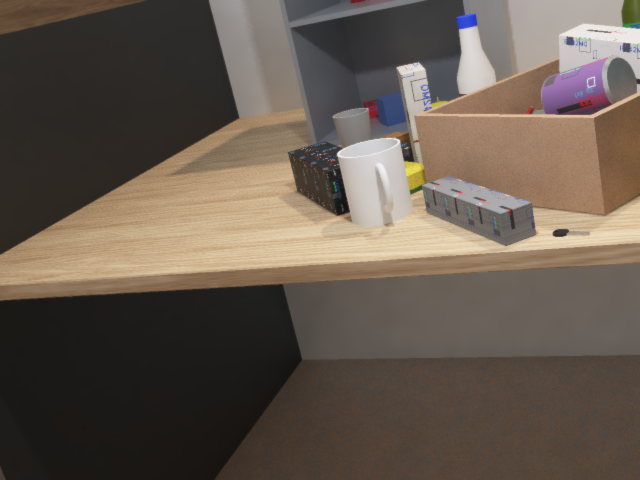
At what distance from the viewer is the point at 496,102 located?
4.105ft

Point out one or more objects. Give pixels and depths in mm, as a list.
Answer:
- can (588,87): 1076 mm
- mug (375,182): 1104 mm

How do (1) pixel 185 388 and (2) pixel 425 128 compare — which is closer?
(2) pixel 425 128

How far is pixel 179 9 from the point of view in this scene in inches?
79.97

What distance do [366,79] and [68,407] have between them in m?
0.979

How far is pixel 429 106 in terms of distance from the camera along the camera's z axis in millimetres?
1244

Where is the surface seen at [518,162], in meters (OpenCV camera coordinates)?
(0.258, -0.101, 1.043)

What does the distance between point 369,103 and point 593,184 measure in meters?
0.918

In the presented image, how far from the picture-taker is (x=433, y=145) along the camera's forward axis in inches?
45.51

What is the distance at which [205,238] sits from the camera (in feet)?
4.107

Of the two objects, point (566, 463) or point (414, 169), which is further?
point (566, 463)

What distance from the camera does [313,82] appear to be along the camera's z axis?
1.682 metres

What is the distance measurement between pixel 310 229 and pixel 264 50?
1114 millimetres

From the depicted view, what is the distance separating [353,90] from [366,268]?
94.1 cm

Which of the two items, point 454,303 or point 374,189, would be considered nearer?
point 374,189

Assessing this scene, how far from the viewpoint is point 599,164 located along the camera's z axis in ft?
3.107

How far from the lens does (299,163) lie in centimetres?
131.8

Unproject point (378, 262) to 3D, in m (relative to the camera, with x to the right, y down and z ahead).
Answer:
(0.073, 0.028, 1.006)
